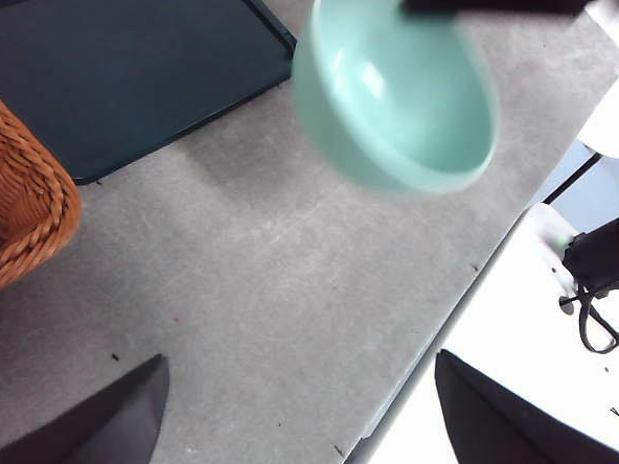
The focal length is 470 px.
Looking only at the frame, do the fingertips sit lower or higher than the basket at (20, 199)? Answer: Lower
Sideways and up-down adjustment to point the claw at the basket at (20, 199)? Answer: Left by 6.2 inches, up by 0.2 inches
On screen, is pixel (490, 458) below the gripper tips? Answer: Yes
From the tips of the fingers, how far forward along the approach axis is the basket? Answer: Approximately 6.1 inches
